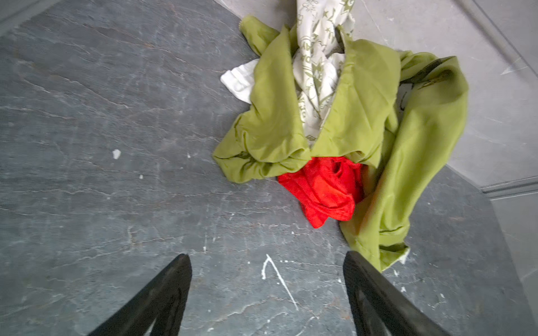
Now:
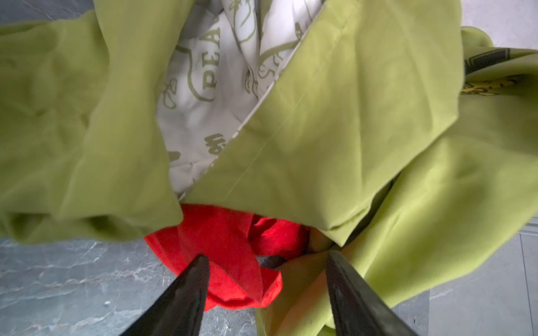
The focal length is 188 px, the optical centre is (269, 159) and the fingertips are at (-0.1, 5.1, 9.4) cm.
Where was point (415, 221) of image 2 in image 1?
[412, 149]
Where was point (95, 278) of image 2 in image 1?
[271, 208]
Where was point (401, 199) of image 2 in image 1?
[401, 142]
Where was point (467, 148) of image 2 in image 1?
[423, 110]
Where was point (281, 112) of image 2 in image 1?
[335, 118]
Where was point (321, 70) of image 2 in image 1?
[345, 98]
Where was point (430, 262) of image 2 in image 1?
[425, 164]
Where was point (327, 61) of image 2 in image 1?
[347, 95]
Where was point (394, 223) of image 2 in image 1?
[402, 152]
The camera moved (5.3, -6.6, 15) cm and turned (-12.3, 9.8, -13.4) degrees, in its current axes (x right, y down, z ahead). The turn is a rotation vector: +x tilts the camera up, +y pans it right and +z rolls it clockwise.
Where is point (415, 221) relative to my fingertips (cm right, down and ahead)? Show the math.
In image 1: (412, 149)
Lens distortion: small, but non-square pixels can throw off triangulation
Depth by eye ~ 12.1 cm
Right of the camera ~ 9.4 cm
Down from the camera ~ 3.7 cm
From the fingertips = (right, down, depth) - fingertips = (9.4, 3.7, 12.1) - (-0.1, 5.1, 9.4) = (9.5, -1.4, 2.7) cm
Is that point where the fingertips would close? no
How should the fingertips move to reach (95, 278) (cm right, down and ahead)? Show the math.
In image 1: (271, 208)
Lens distortion: small
With the camera's turn undone = (271, 208) rotated by (12.3, -9.8, 13.4) degrees = (233, 163)
Shift in x = 233 - 95 = 138 px
Pixels from centre = 233 - 269 = -36 px
Depth = (focal length * move right - pixels from centre * move ahead) / shift = (188 * 5.3 - (-36) * 15) / 138 = (996.4 - (-540)) / 138 = 1536.4 / 138 = 11.1 cm
Right of the camera ~ -10.3 cm
Down from the camera ~ 6.6 cm
From the fingertips = (right, down, depth) - fingertips = (-10.3, 6.6, 11.1) - (-0.1, 5.1, 9.4) = (-10.2, 1.5, 1.7) cm
Is that point where the fingertips would close? no
